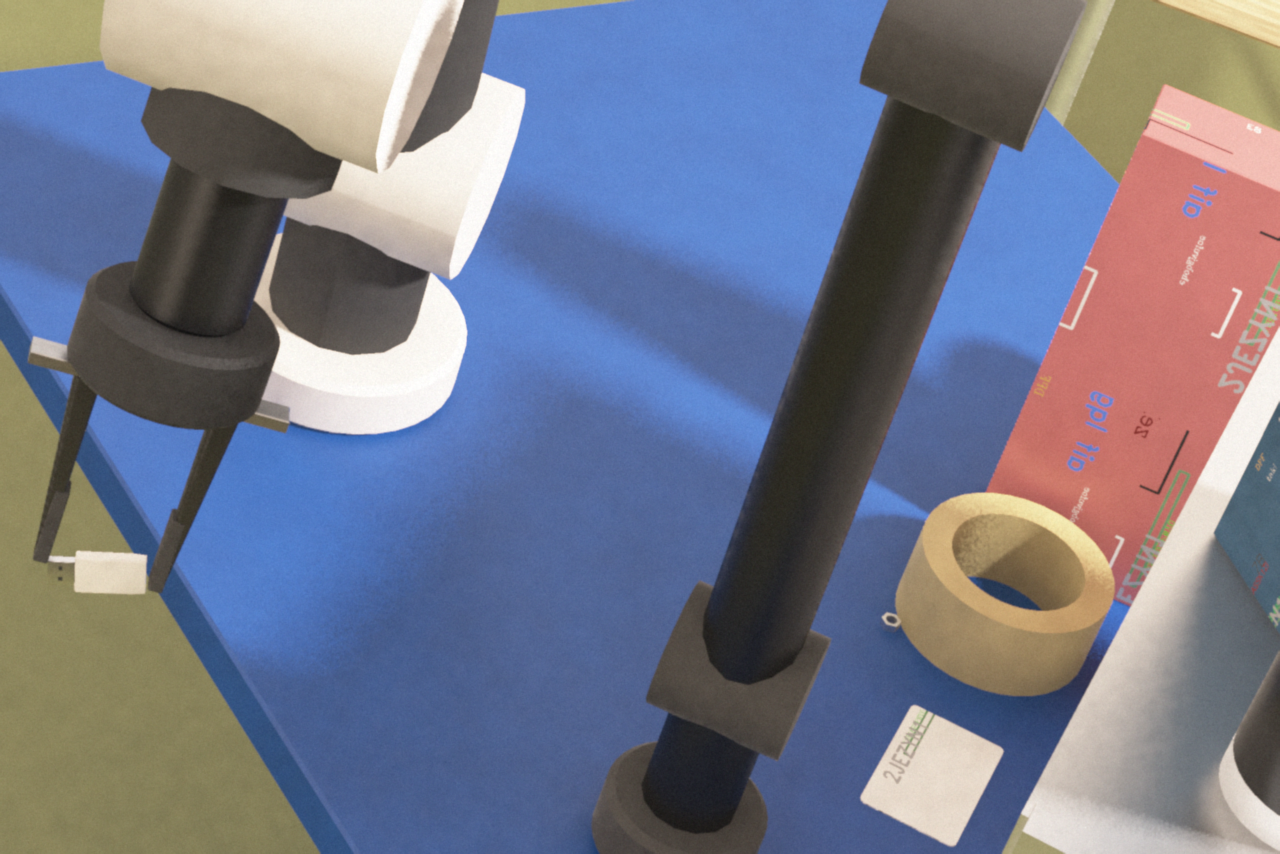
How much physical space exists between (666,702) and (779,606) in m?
0.09

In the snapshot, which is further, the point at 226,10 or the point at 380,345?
the point at 380,345

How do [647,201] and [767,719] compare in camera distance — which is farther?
[647,201]

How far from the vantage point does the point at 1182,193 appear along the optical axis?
1.75m

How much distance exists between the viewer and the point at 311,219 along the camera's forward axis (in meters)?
1.78

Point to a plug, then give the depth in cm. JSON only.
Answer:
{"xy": [99, 572], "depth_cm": 146.2}

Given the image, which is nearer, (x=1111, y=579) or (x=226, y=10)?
(x=226, y=10)

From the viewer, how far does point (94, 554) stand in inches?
57.57

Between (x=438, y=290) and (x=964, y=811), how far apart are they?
42.4 centimetres

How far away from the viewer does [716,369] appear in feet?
6.46

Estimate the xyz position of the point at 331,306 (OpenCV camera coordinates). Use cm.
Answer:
(-16.6, -6.5, 181.5)

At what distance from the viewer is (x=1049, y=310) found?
2105 mm

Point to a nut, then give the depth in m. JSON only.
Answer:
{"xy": [892, 620], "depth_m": 1.837}

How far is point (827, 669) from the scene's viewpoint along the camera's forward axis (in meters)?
1.80

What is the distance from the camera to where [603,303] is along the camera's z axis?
1990 millimetres

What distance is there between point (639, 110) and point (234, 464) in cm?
47.3

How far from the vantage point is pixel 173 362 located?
1373 millimetres

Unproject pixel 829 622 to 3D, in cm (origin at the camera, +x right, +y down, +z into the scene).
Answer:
(10.2, 10.6, 182.6)

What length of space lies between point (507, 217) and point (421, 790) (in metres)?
0.49
